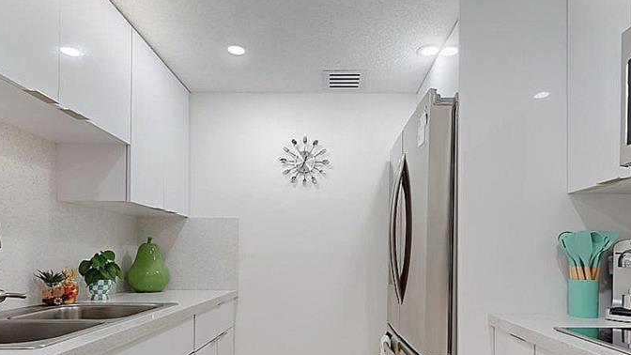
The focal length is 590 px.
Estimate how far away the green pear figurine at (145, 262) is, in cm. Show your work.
Opposite edges: (148, 237), (148, 293)
Physical span ≈ 34.1 cm
Apparent span = 293 - 237 = 56 px
Distance from the camera = focal length * physical span / apparent span = 590 * 34.1 / 56 = 359.3 cm
